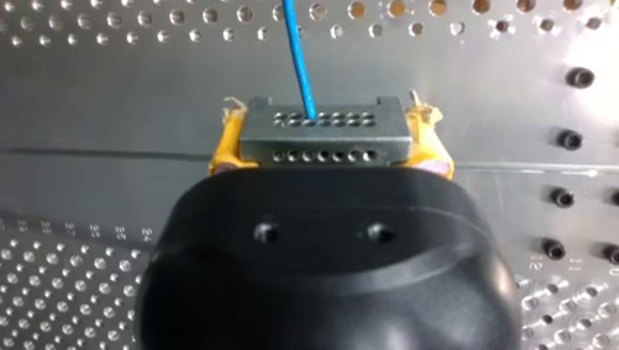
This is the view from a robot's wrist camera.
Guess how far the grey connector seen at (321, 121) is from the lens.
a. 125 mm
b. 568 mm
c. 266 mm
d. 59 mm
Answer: a.
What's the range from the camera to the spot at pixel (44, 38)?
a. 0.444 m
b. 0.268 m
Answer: b.
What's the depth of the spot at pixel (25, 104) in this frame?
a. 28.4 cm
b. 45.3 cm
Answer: a.
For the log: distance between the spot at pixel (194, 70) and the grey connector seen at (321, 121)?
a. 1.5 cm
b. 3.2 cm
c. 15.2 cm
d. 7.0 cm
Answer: c.
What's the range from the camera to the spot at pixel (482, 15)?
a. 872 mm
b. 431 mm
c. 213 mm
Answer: c.
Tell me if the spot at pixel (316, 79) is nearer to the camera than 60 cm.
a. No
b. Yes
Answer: b.
